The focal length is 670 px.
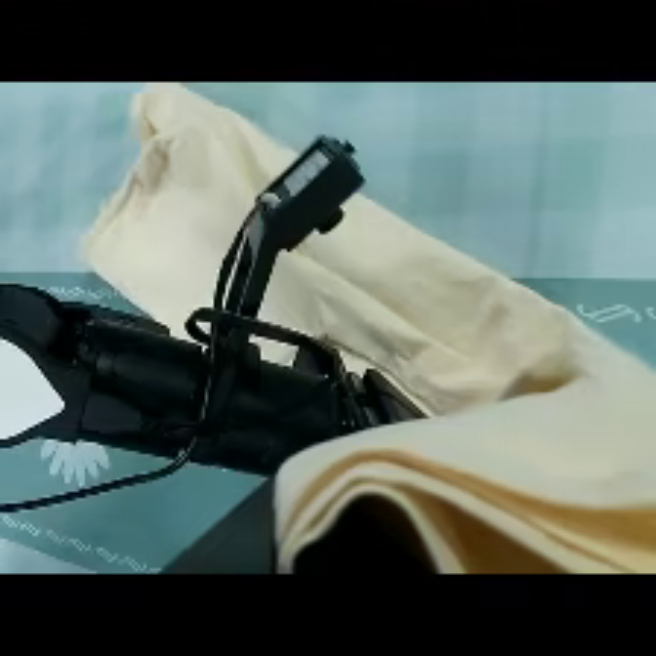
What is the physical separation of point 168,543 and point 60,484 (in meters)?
0.142

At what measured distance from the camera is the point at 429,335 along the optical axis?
43.1 centimetres

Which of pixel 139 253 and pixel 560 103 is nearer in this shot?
pixel 560 103

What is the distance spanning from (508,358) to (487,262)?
62 mm

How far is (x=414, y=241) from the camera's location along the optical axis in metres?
0.439

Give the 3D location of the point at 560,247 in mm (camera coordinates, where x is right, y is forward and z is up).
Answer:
(162, 394, 69)

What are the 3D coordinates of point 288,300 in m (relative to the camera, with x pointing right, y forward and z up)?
(0.003, 0.477, 0.046)

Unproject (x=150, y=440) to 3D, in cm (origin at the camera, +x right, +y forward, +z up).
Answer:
(-6.8, 33.9, -3.9)

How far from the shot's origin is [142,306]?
0.575 m

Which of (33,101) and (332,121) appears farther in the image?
(33,101)

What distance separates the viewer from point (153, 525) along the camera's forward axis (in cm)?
56.9

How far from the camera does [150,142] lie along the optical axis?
56.3 cm

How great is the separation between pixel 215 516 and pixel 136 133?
335 millimetres

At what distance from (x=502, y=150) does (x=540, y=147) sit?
0.022 m

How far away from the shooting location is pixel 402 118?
449 millimetres

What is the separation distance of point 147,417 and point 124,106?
0.373 m

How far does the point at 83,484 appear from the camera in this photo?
61.7cm

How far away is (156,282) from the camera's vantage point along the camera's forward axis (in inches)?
22.33

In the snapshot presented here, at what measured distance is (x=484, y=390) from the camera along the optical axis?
405 mm

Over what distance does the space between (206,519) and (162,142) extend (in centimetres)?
31.2
